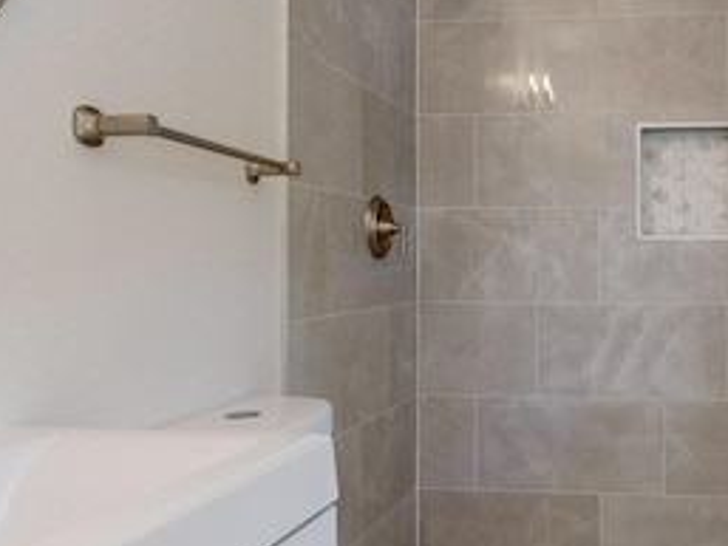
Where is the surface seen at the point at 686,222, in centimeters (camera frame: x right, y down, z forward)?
(97, -15, 244)

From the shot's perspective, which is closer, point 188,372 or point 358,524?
point 188,372

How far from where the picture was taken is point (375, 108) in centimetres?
223

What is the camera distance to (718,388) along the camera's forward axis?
2379mm

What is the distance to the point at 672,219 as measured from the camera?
2.45 m

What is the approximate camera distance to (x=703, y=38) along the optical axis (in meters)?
2.37

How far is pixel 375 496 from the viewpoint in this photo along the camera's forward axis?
225 cm

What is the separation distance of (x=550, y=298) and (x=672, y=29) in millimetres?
874

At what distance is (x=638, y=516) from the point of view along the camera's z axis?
2.46m

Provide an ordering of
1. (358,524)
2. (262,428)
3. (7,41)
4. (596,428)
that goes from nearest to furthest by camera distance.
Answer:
(7,41)
(262,428)
(358,524)
(596,428)

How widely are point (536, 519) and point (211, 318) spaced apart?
57.4 inches

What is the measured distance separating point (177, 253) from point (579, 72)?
1.51 meters

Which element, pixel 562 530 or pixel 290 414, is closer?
pixel 290 414

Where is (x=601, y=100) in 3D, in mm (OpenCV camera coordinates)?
(708, -512, 2457)

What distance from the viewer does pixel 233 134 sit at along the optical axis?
1573 millimetres

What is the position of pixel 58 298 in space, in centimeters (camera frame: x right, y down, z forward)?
(-37, 3, 118)

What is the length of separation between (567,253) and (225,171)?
1272mm

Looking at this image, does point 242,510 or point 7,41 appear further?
point 7,41

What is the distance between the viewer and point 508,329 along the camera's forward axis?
256 cm

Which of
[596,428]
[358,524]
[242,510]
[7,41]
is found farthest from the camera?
[596,428]

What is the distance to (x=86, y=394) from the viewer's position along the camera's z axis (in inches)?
48.2

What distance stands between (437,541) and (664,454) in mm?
740

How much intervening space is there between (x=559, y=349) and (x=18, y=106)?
5.78ft
